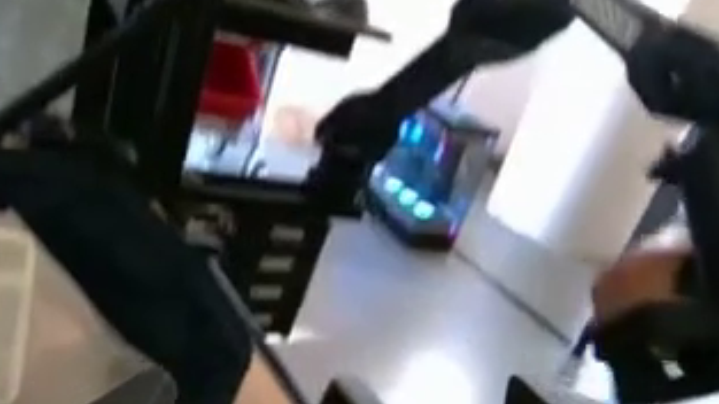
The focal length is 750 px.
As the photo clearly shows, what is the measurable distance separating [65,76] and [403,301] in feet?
6.03

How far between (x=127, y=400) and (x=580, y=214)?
3273 millimetres

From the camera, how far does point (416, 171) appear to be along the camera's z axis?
2969mm

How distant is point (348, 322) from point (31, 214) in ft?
5.58

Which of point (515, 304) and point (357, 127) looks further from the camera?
point (515, 304)

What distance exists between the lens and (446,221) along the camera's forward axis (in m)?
2.95

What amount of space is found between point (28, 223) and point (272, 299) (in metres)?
0.45

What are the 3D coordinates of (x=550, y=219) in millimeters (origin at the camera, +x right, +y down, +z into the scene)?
(782, 83, 3252)

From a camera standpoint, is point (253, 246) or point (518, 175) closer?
point (253, 246)

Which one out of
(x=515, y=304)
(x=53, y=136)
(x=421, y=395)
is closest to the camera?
(x=53, y=136)

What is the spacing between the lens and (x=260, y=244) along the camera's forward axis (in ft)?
3.02

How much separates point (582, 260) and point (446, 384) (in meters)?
1.52

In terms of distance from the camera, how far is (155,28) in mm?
748

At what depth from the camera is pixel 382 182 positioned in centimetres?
297.0

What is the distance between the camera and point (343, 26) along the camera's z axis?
1.22 metres

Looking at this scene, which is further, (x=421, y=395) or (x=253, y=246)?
(x=421, y=395)

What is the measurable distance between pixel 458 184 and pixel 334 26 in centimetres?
179.8

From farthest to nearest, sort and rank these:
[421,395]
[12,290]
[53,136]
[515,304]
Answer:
[515,304], [421,395], [53,136], [12,290]

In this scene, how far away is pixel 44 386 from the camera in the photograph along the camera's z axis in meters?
0.45

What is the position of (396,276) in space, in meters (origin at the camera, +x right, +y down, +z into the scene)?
(0.119, 0.266, 2.630)

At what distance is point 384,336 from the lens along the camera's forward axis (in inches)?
86.31

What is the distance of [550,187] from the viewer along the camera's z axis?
3.23 metres

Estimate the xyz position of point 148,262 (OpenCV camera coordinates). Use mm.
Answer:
(-164, 47, 558)
